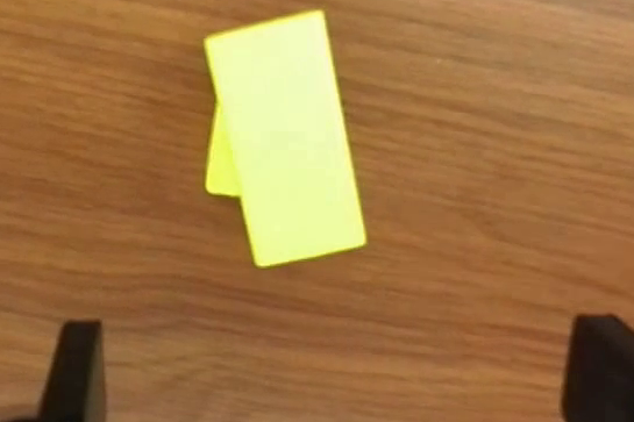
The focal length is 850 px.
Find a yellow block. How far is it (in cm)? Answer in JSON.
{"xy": [280, 149], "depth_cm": 20.8}
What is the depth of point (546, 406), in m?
0.28
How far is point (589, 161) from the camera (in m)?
0.25
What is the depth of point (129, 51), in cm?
25.0
